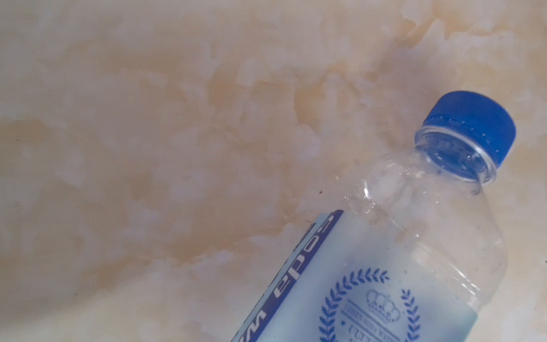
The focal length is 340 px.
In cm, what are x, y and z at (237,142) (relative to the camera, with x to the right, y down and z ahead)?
(-1.4, -1.1, 14.8)

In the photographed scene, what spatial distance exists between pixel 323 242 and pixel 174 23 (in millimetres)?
110

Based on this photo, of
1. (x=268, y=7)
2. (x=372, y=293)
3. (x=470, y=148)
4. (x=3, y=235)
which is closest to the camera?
(x=372, y=293)

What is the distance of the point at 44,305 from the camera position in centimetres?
13.4

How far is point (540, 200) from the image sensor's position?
0.516 ft

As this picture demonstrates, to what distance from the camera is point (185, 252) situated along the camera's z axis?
5.52 inches

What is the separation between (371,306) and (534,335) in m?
0.126

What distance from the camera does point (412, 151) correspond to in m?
0.154

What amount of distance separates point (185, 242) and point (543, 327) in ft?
0.579

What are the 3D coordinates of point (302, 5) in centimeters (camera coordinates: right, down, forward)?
(1.4, -6.9, 15.9)

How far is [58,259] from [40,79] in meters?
0.065

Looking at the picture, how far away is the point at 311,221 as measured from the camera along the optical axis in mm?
146

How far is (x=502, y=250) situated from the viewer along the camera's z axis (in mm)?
152

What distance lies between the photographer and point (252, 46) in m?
0.154

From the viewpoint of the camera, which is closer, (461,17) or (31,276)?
(31,276)

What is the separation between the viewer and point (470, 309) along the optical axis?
0.092m

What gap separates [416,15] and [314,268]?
5.22 inches

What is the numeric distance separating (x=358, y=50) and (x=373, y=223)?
0.093m

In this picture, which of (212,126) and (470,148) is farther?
(212,126)

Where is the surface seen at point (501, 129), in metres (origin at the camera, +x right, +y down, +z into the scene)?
(0.081, -0.014, 0.113)

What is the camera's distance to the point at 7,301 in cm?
13.3

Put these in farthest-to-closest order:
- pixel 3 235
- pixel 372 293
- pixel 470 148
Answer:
pixel 3 235, pixel 470 148, pixel 372 293

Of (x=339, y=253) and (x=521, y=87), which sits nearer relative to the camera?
(x=339, y=253)
